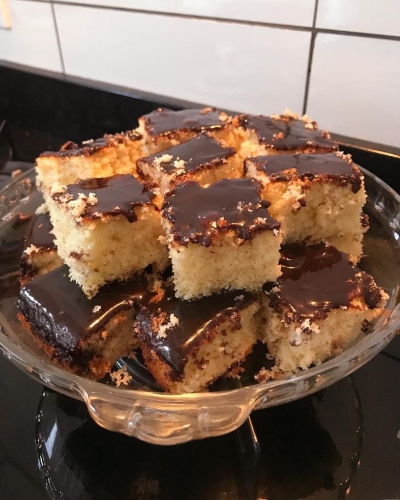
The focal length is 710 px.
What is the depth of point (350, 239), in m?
0.441
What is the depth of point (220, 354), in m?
0.388
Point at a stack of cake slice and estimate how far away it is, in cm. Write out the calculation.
Pixel: (213, 242)
Edges: (21, 264), (366, 228)
Apparent size = √((366 − 21)² + (264 − 228)²) = 347 px
True size ≈ 19.4 cm
Distance = focal length × true size ÷ apparent size = 710 × 19.4 ÷ 347 = 39.7 cm
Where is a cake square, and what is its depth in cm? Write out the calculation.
Pixel: (81, 320)
Edges: (18, 307), (136, 336)
Apparent size = √((136 − 18)² + (336 − 307)²) = 122 px
True size ≈ 6.7 cm
Distance = focal length × true size ÷ apparent size = 710 × 6.7 ÷ 122 = 39.0 cm
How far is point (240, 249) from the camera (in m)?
0.385
